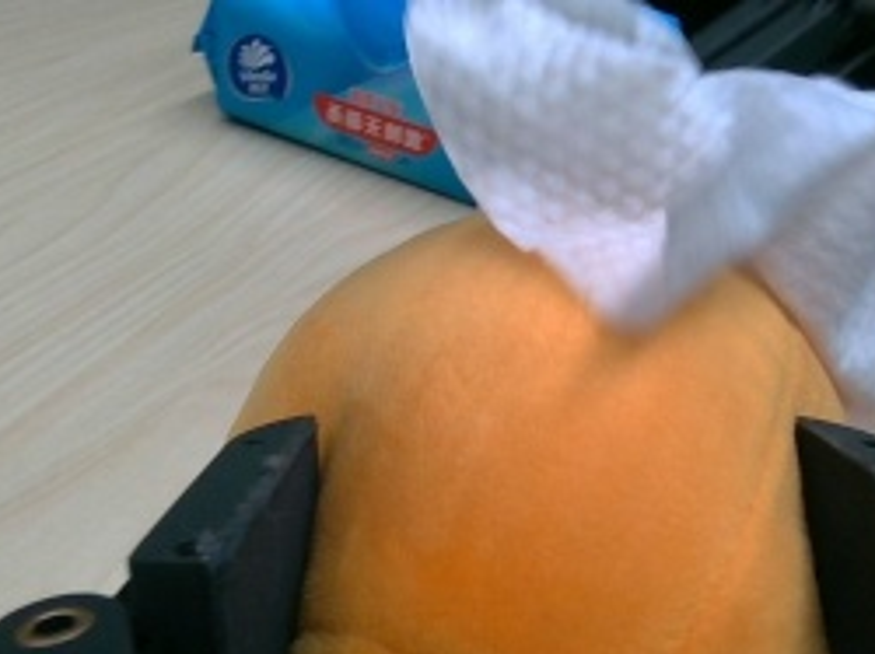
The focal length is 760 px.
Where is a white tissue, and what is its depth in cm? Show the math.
Location: (652, 169)
Opposite edges: (621, 324), (712, 74)
Apparent size = sqrt((712 - 621)^2 + (324 - 74)^2) = 266 px
Actual size: about 3.8 cm
Depth = focal length * actual size / apparent size = 760 * 3.8 / 266 = 10.9 cm
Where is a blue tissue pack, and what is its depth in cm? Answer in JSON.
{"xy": [309, 57], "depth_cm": 32.2}
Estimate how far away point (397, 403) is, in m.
0.089
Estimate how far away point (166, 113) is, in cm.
36.6
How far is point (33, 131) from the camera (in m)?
0.341
